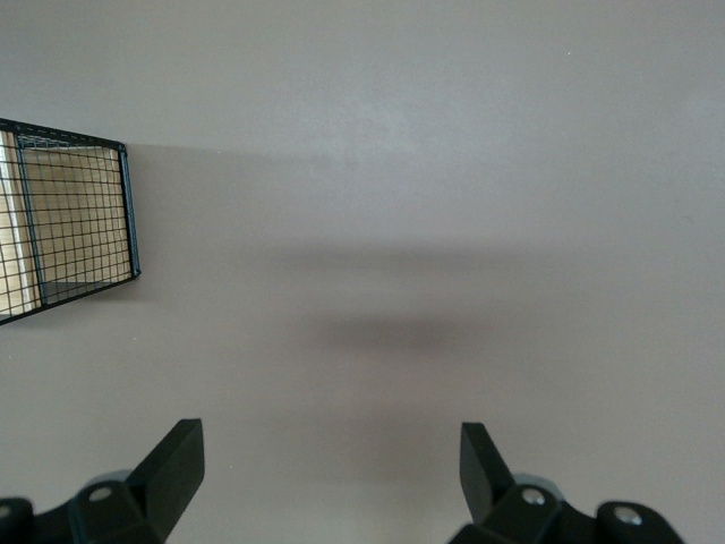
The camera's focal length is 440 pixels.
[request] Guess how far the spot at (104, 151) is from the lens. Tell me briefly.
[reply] Seen from the camera, the spot at (104, 151) lies at a depth of 48.6 cm.
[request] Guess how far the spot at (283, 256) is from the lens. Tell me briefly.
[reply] Seen from the camera, the spot at (283, 256) lies at a depth of 51.3 cm.
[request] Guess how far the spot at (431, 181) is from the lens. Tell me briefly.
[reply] Seen from the camera, the spot at (431, 181) lies at a depth of 48.7 cm.
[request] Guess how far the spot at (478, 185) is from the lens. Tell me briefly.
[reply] Seen from the camera, the spot at (478, 185) lies at a depth of 48.5 cm.
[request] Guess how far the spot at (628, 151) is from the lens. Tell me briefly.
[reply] Seen from the camera, the spot at (628, 151) lies at a depth of 47.0 cm.
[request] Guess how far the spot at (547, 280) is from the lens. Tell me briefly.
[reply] Seen from the camera, the spot at (547, 280) lies at a depth of 50.2 cm.
